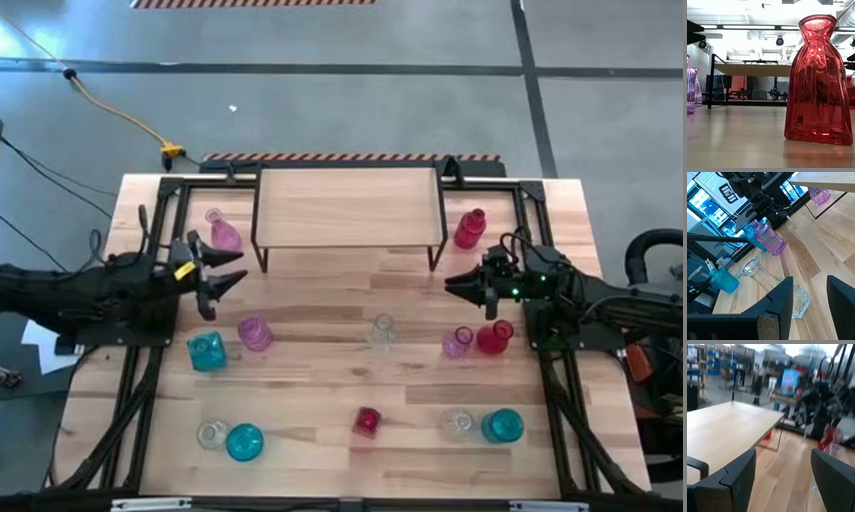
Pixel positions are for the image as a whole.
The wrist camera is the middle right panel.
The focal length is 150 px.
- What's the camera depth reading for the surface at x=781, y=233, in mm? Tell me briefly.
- I'd say 633 mm.
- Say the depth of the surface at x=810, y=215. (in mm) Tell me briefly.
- About 548 mm from the camera.
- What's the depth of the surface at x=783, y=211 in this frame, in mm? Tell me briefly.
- It's 733 mm away.
